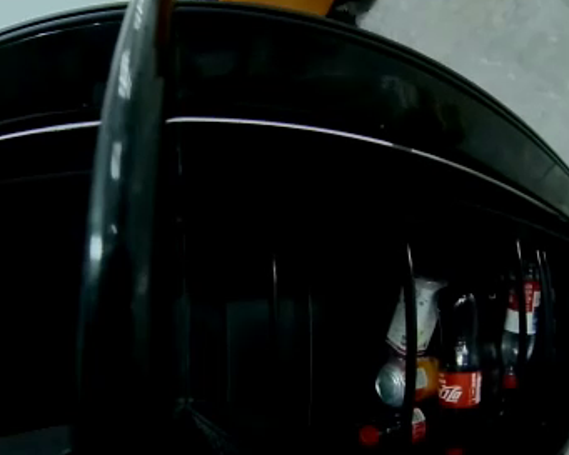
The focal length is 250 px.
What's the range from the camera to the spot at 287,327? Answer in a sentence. It's about 40.5 centimeters away.
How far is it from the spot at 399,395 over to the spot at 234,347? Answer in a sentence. The distance is about 26.0 centimeters.
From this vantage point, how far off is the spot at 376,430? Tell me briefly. Approximately 31.4 centimeters.
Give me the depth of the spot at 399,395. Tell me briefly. Around 33.0 centimeters.
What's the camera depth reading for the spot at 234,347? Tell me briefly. 36.7 centimeters.
